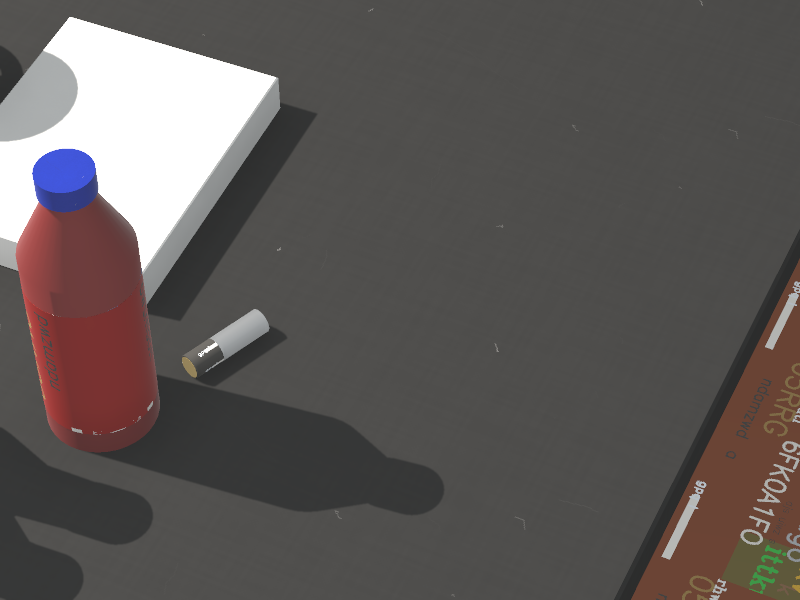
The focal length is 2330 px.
Please tell me the depth of the box seen at x=133, y=132 as seen from the camera. A rough figure will do. Say it as you would aloud.
Answer:
One hundred thirty-four centimetres.
At what distance from the camera does the battery seen at x=225, y=343 appear? A rough figure will do. Say it as you would aloud.
Answer:
One hundred twenty-five centimetres.
For this image, determine the depth of the bottle seen at x=86, y=309. A rough figure will do. Say it as you would aloud.
Answer:
One hundred thirteen centimetres.
Checking: how far is the point at x=669, y=174 from my camera right now? A rough figure will do. Say it as you would aloud.
Answer:
One hundred thirty-five centimetres.
The point at x=15, y=183 and the point at x=44, y=305: which one is nearer to the camera?
Answer:
The point at x=44, y=305.
How far from the camera would you say the point at x=121, y=296 is? A rough figure will do. Say it as you would aloud.
Answer:
One hundred fourteen centimetres.
